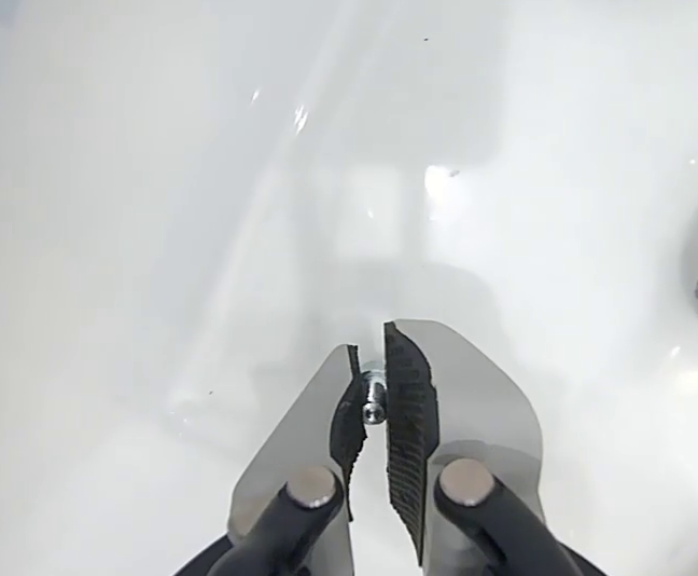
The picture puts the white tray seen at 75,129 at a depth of 134 mm.
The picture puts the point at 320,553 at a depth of 79 mm.
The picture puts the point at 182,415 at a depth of 154 mm.
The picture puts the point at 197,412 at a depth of 153 mm.
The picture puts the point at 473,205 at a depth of 127 mm.
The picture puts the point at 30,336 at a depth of 152 mm.
